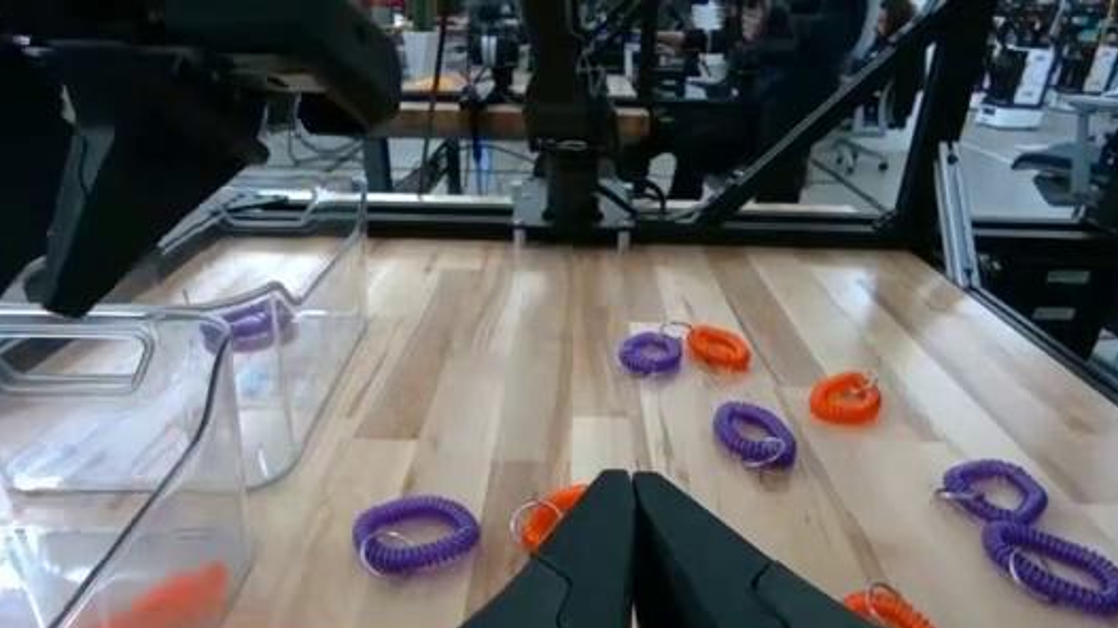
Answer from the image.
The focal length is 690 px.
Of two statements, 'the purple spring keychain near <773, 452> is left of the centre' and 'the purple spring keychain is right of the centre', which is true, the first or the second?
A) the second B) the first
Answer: A
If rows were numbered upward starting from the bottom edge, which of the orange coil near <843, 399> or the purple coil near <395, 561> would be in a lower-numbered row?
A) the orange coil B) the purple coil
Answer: B
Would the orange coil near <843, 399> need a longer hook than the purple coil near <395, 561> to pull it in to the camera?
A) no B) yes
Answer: B
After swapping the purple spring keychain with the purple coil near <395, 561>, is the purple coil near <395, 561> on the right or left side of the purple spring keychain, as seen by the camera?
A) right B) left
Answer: A
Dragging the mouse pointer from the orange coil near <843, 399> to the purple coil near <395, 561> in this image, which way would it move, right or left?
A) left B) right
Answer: A
